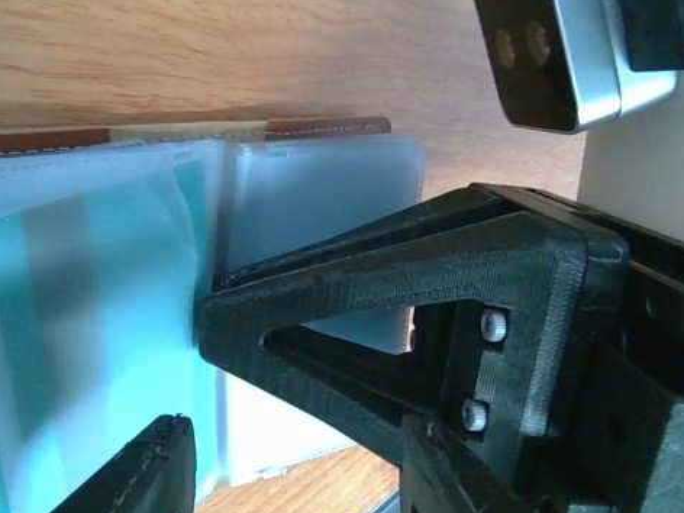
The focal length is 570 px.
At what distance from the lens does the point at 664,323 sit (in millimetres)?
105

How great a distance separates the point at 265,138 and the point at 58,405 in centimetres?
8.3

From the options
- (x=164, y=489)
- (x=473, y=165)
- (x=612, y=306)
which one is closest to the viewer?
(x=164, y=489)

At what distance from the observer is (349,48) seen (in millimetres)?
169

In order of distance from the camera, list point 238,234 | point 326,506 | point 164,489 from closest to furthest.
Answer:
point 164,489
point 238,234
point 326,506

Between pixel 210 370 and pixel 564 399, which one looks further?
pixel 210 370

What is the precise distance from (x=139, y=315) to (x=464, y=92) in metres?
0.177

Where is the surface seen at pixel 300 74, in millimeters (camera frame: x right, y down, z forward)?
(-11, -50, 154)

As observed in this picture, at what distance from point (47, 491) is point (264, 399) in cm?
6.2

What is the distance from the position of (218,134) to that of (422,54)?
0.102m

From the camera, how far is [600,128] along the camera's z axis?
141 mm

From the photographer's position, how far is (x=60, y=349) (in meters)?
0.096

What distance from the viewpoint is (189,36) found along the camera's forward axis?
12.1 cm

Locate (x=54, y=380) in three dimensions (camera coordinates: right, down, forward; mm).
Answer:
(-51, 22, 97)

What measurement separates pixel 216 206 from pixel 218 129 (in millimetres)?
20

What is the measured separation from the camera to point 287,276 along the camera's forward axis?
12.5 centimetres

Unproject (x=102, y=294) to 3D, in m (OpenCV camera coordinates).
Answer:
(-0.045, 0.007, 0.102)

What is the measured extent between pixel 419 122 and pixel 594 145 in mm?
82

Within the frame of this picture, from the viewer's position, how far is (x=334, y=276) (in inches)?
4.74

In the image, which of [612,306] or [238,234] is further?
[238,234]

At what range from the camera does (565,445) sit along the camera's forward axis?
0.120 m

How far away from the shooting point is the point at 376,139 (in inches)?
6.16
